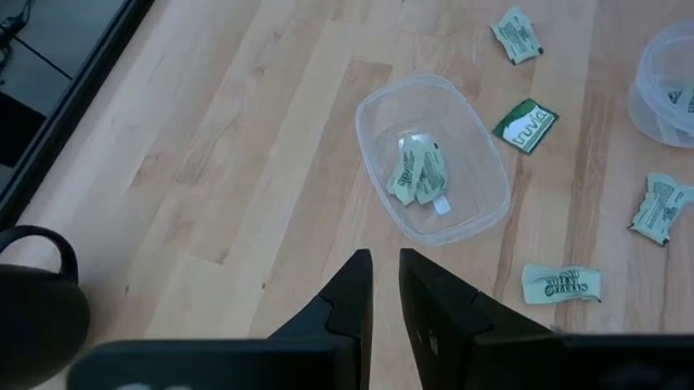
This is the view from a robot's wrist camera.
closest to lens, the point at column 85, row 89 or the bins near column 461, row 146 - The bins near column 461, row 146
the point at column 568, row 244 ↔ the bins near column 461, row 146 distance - 12.2 centimeters
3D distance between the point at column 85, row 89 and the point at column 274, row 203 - 29.2 centimeters
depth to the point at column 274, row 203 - 34.0 centimeters
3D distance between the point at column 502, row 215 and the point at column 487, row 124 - 9.1 centimeters
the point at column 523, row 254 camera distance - 28.8 centimeters
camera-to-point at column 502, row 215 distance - 30.2 centimeters
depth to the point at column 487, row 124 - 33.4 centimeters
